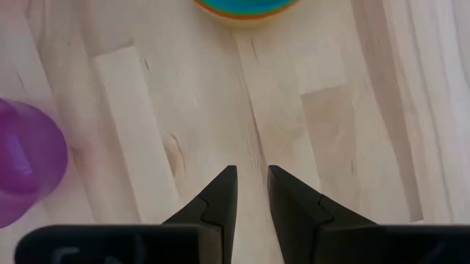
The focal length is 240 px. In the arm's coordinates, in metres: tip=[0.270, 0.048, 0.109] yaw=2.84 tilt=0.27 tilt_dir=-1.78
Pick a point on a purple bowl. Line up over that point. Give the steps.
Purple bowl: pixel (26, 165)
Going straight down, the gripper lands at: (248, 141)
Error right in the image ≈ -0.220 m
Error up in the image ≈ -0.024 m
Image right, in the arm's axes = (cos(yaw), sin(yaw)) = (cos(2.84), sin(2.84)) = (-0.955, 0.297)
Image up, in the arm's axes = (-sin(yaw), cos(yaw)) = (-0.297, -0.955)
Move = error right × image right + error up × image up = -0.220 × (-0.955, 0.297) + (-0.024) × (-0.297, -0.955) = (0.217, -0.042) m
Goal = tip + move = (0.270, 0.048) + (0.217, -0.042) = (0.487, 0.006) m
Length of the move = √(0.217² + (-0.042)²) = 0.221 m
Already lined up (within 0.02 m)? 0.221 ≥ 0.02, so no
